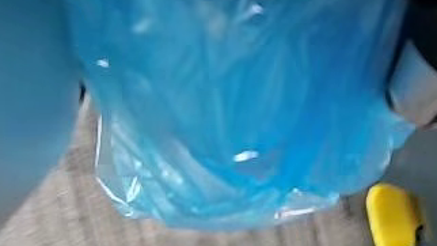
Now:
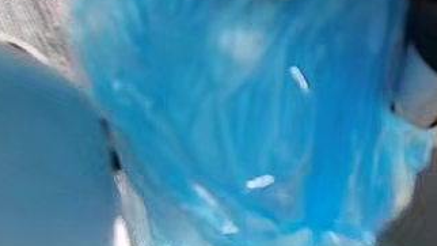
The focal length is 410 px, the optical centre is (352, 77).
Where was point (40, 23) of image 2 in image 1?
out of view
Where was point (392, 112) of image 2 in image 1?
on the gripper
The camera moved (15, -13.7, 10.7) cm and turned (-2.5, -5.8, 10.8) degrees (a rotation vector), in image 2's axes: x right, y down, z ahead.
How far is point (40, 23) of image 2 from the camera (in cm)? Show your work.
Match in image 1: out of view, so can't triangulate
Depth by eye ≈ 50.6 cm
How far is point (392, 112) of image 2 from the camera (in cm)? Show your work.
Match in image 1: it moves with the camera, so can't triangulate
Depth by eye ≈ 10.0 cm
